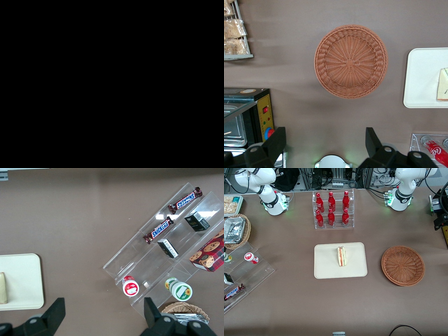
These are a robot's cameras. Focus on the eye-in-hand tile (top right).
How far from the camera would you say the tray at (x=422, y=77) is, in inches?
23.2 in or so.
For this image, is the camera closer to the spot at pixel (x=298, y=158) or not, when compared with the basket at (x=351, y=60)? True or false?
false
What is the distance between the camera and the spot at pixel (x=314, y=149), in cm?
Around 72.1 cm.
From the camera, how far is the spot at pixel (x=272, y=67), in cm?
Roughly 62.3 cm from the viewpoint.
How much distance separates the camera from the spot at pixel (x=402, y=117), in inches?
That's 25.4 in.
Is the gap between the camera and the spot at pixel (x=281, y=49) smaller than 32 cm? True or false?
false
